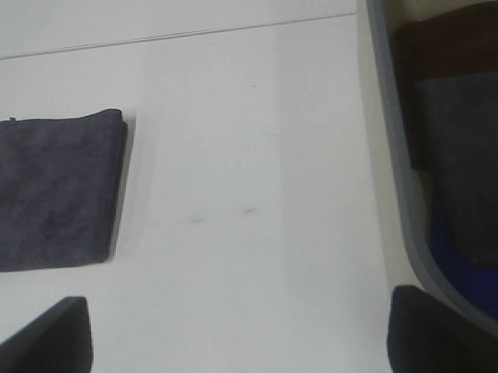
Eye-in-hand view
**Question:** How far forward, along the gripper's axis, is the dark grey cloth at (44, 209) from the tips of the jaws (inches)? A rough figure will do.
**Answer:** 14 in more.

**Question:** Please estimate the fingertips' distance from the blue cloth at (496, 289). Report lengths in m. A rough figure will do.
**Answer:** Estimated at 0.33 m.

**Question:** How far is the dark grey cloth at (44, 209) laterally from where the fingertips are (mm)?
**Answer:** Just about 187 mm to the left.

